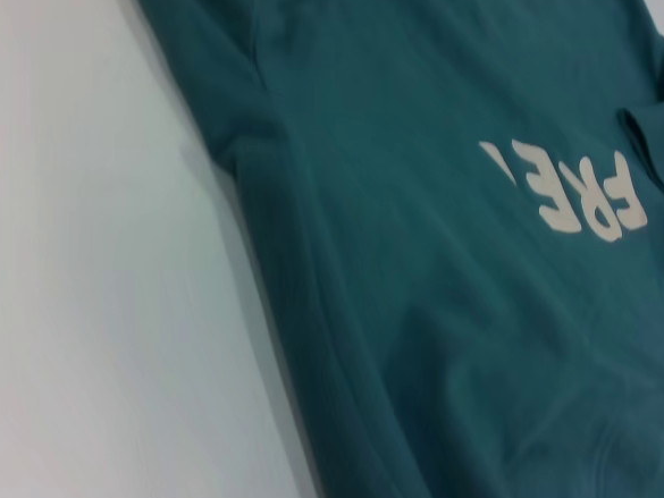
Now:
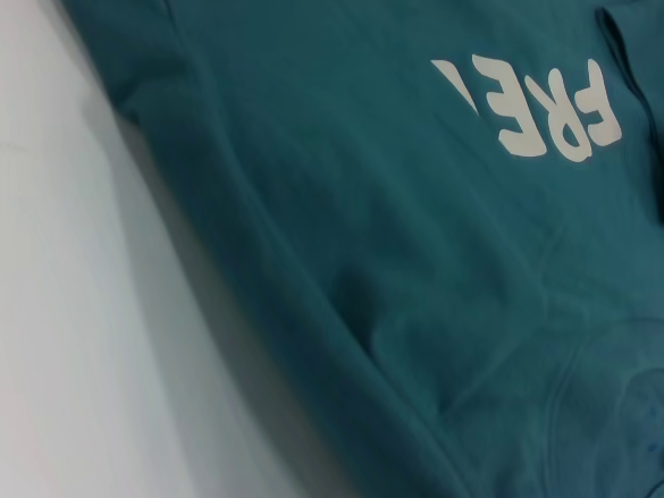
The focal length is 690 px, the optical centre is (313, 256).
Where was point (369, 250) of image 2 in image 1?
[433, 297]
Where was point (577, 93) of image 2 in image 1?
[605, 180]
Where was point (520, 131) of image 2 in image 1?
[557, 208]
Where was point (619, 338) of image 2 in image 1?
[658, 405]
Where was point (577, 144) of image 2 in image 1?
[608, 225]
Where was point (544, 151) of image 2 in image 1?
[579, 228]
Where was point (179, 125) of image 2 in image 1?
[272, 176]
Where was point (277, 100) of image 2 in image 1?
[351, 162]
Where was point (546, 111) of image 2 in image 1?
[579, 194]
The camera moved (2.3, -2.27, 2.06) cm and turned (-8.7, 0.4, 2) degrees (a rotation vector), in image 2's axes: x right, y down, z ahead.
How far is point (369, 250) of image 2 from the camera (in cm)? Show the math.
Match in image 1: (433, 297)
Lens distortion: small
With the camera's turn undone = (433, 297) rotated by (8.7, -0.4, -2) degrees = (428, 188)
Disparity in y = 188 − 250 = -62 px
Pixels from centre = 188 − 256 = -68 px
Depth = (focal length × move down − pixels from centre × move ahead) / disparity = (690 × (-2.27) − (-68) × 2.06) / (-62) = (-1566.3 − (-140.08)) / (-62) = -1426.22 / (-62) = 23.0 cm
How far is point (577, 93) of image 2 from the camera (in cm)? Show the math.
Match in image 1: (605, 180)
Lens distortion: small
With the camera's turn undone = (605, 180) rotated by (8.7, -0.4, -2) degrees = (603, 61)
Disparity in y = 61 − 93 = -32 px
Pixels from centre = 61 − 256 = -195 px
Depth = (focal length × move down − pixels from centre × move ahead) / disparity = (690 × (-2.27) − (-195) × 2.06) / (-32) = (-1566.3 − (-401.7)) / (-32) = -1164.6 / (-32) = 36.4 cm
